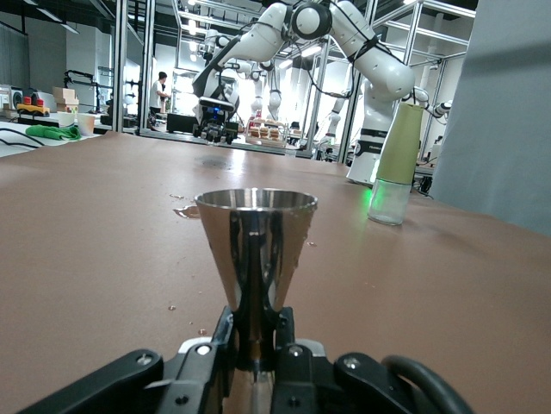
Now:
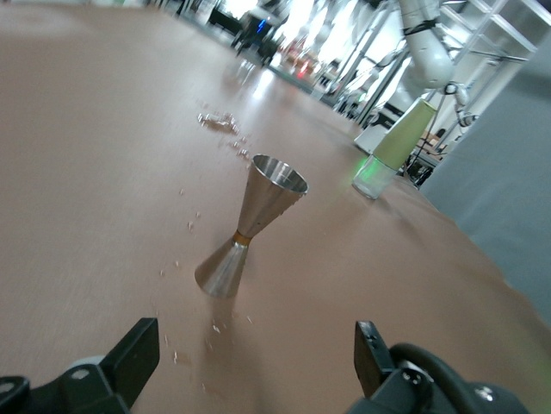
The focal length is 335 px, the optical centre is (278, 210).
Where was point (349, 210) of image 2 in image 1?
[383, 245]
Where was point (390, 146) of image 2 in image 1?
[392, 161]
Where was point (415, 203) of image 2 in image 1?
[441, 212]
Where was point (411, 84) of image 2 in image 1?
[378, 102]
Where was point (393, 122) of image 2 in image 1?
[377, 142]
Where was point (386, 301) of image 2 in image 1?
[501, 345]
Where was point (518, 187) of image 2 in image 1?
[527, 158]
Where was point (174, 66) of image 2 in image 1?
[139, 174]
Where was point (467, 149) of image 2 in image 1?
[455, 145]
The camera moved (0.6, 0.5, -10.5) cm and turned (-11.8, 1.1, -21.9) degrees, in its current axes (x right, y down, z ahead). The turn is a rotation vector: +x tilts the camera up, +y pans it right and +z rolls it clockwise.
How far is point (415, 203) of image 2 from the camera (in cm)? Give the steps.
In image 1: (441, 212)
Lens distortion: small
With the camera's turn undone = (441, 212) rotated by (11.8, -1.1, 21.9) degrees = (434, 204)
Disparity in x = 434 - 415 = 19 px
Pixels from centre = 434 - 278 = 156 px
Depth = (focal length × move right - pixels from centre × move ahead) / disparity = (335 × 0.6 - 156 × (-10.5)) / 19 = (201 - (-1638)) / 19 = 1839 / 19 = 96.8 cm
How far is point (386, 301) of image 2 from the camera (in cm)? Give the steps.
In image 1: (501, 345)
Lens distortion: small
With the camera's turn undone = (501, 345) rotated by (11.8, -1.1, 21.9) degrees = (427, 335)
Disparity in x = 427 - 386 = 41 px
Pixels from centre = 427 - 278 = 149 px
Depth = (focal length × move right - pixels from centre × move ahead) / disparity = (335 × 0.6 - 149 × (-10.5)) / 41 = (201 - (-1564.5)) / 41 = 1765.5 / 41 = 43.1 cm
